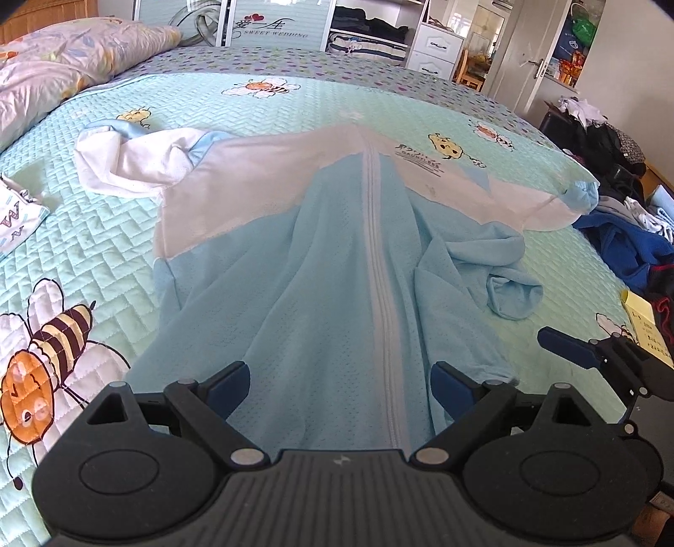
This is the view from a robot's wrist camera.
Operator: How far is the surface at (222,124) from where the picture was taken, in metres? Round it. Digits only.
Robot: 0.42
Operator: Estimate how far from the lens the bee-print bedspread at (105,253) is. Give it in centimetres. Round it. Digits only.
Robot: 22
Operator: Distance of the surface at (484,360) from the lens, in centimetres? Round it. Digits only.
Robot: 19
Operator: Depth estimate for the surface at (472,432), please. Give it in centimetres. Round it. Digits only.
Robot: 7
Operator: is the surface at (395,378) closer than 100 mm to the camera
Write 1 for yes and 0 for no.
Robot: 0
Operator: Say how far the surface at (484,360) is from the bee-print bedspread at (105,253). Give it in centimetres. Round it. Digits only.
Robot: 31
